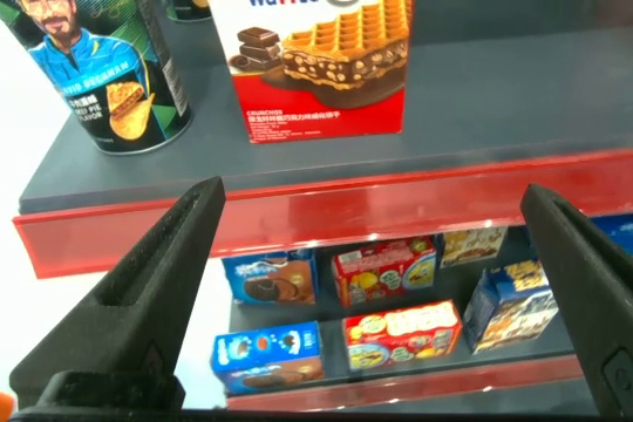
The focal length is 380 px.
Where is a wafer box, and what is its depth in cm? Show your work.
Pixel: (317, 52)
Edges: (230, 71), (405, 71)
Span in pixels = 405 - 230 = 175 px
True span: about 9.3 cm
Distance = focal length * true span / span in pixels = 380 * 9.3 / 175 = 20.2 cm
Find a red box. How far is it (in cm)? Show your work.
Pixel: (395, 335)
Edges: (347, 344), (460, 325)
Span in pixels = sqrt((460 - 347)^2 + (344 - 325)^2) = 115 px
True span: about 14.8 cm
Distance = focal length * true span / span in pixels = 380 * 14.8 / 115 = 48.9 cm
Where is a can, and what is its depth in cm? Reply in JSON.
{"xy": [93, 41], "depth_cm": 18.6}
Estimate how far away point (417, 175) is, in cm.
21.9
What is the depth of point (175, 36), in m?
0.325
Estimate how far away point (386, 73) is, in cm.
20.7
